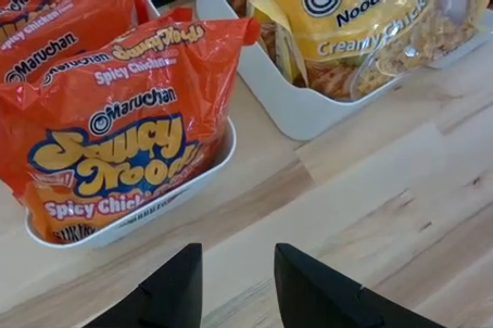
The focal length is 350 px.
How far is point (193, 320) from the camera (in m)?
0.09
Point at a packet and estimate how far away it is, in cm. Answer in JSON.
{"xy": [96, 136], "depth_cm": 16.0}
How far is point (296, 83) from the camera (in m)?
0.28
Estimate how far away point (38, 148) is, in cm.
15.4
